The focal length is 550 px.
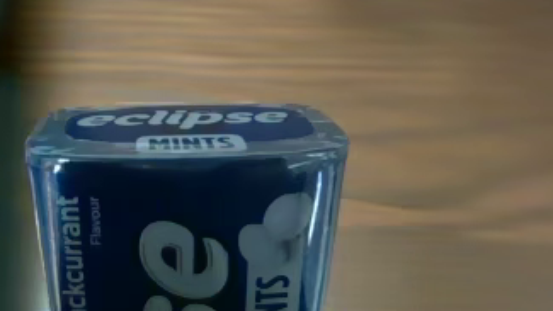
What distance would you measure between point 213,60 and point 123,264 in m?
0.226

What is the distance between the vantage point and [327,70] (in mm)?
286

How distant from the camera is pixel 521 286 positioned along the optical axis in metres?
0.302

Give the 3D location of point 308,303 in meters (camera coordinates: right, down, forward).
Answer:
(0.004, 0.019, 0.072)

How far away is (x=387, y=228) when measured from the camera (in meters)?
0.295

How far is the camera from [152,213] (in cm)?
6.3

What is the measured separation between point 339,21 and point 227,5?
56 mm

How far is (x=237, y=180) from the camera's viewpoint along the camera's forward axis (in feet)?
0.210

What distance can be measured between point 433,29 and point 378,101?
0.139 ft

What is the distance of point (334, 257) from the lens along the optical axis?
0.294 metres

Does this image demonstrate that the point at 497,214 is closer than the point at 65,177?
No

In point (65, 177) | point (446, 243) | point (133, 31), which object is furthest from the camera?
point (446, 243)

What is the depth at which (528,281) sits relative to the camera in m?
0.302

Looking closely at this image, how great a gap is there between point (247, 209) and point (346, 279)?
24.1cm

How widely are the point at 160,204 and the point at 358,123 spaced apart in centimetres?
23.3

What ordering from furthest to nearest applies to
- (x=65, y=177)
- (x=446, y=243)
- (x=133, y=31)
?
(x=446, y=243) > (x=133, y=31) > (x=65, y=177)

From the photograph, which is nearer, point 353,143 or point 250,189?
point 250,189

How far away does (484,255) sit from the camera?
29.9cm

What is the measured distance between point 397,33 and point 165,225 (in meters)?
0.244

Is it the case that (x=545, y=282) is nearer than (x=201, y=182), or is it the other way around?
(x=201, y=182)

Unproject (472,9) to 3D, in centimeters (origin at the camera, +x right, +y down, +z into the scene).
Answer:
(9.2, -7.0, 28.9)

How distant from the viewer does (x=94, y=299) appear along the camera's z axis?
0.065 m

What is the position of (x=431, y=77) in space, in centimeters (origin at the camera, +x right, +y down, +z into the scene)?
(7.4, -3.8, 29.0)
